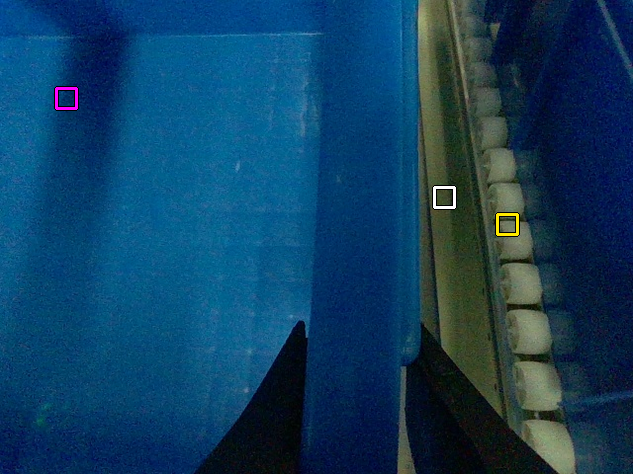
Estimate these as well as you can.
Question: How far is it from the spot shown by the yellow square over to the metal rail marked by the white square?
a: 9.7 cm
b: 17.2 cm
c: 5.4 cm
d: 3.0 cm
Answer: c

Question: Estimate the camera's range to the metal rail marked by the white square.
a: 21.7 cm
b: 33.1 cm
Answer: b

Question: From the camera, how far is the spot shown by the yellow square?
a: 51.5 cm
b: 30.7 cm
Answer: b

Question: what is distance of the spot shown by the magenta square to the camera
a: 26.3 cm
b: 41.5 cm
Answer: a

